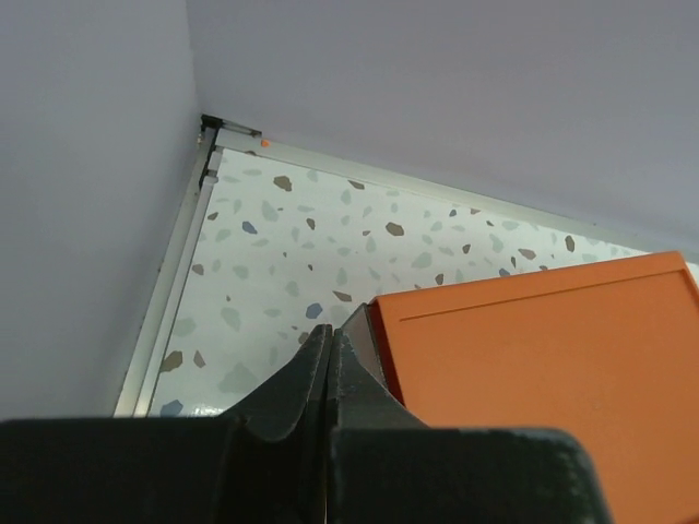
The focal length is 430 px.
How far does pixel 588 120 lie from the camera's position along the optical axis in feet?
1.206

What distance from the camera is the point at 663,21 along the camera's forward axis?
280mm

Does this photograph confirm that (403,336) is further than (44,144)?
Yes

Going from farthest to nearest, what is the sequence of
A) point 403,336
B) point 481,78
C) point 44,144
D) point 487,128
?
point 487,128 > point 481,78 > point 403,336 > point 44,144

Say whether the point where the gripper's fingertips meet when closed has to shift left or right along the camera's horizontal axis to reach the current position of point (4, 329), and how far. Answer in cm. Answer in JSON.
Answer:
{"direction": "left", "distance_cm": 13.4}

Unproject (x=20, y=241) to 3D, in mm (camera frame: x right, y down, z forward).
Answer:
(-134, -9, 167)

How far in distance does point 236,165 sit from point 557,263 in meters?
0.347

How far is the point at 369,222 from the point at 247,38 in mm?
188

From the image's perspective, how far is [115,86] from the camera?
0.222m

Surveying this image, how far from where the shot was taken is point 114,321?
11.84 inches

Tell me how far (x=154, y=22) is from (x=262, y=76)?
12.1 centimetres

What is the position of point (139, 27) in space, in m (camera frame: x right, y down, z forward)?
(-0.122, -0.133, 0.236)

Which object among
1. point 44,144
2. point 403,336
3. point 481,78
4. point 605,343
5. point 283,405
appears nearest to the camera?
point 283,405

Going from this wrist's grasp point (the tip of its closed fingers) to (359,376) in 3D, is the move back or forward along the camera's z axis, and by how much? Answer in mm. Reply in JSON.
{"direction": "back", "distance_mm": 51}

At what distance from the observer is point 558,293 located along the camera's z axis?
25.6cm

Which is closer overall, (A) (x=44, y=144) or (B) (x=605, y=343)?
(A) (x=44, y=144)

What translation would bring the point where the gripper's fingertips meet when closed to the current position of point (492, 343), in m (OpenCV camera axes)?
(0.082, 0.018, 0.083)

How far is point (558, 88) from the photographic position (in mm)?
340

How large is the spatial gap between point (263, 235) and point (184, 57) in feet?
0.508

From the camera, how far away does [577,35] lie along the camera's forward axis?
296 millimetres

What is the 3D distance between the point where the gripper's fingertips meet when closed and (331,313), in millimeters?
222

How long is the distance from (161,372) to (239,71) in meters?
0.258

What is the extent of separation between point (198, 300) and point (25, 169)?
0.194 m

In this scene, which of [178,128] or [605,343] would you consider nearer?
[605,343]

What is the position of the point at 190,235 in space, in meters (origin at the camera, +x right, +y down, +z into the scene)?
(-0.146, -0.026, 0.372)

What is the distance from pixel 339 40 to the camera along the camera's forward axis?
326 mm

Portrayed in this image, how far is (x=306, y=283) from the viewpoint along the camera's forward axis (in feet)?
1.226
